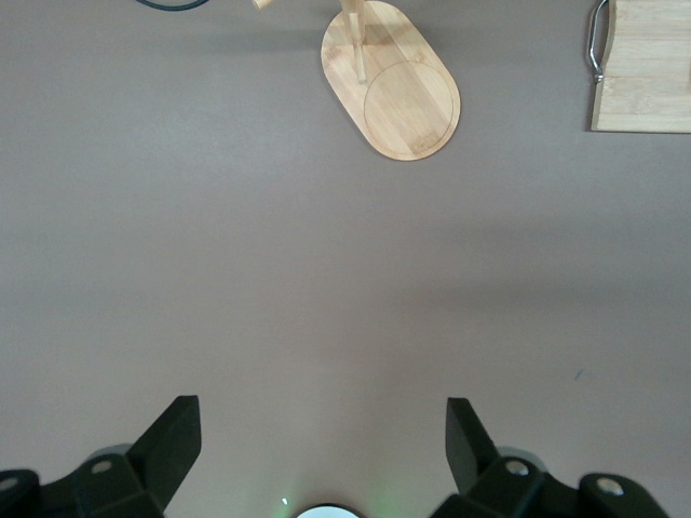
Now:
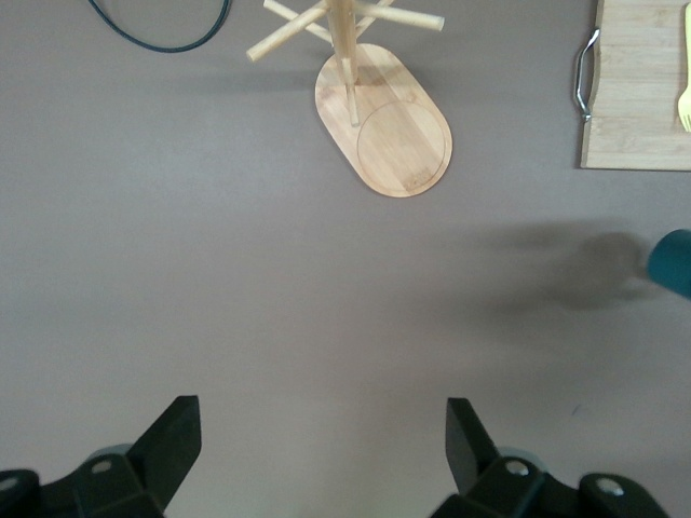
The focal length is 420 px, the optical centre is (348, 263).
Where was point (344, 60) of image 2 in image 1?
[352, 15]
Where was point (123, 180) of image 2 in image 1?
[129, 143]
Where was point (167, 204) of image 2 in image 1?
[173, 168]
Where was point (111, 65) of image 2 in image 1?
[114, 24]
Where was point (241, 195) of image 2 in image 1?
[247, 159]
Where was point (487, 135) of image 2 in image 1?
[496, 97]
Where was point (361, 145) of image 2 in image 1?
[367, 106]
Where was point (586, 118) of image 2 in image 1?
[599, 78]
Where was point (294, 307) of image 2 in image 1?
[300, 271]
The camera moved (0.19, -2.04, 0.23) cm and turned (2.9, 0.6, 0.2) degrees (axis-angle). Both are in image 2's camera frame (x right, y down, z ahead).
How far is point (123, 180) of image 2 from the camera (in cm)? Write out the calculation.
In image 1: (129, 143)
Lens distortion: small
With the camera's turn undone = (129, 143) rotated by (-2.9, -0.6, -0.2) degrees = (126, 166)
Disparity in y = 166 - 180 = -14 px
Pixels from centre = 166 - 263 = -97 px
Depth = (focal length × move down - pixels from centre × move ahead) / disparity = (420 × (-2.04) - (-97) × 0.23) / (-14) = (-856.8 - (-22.31)) / (-14) = -834.49 / (-14) = 59.6 cm
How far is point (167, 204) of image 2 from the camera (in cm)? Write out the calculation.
In image 1: (173, 168)
Lens distortion: small
With the camera's turn undone = (173, 168) rotated by (-2.9, -0.6, -0.2) degrees = (169, 190)
Disparity in y = 190 - 204 = -14 px
Pixels from centre = 190 - 263 = -73 px
Depth = (focal length × move down - pixels from centre × move ahead) / disparity = (420 × (-2.04) - (-73) × 0.23) / (-14) = (-856.8 - (-16.79)) / (-14) = -840.01 / (-14) = 60.0 cm
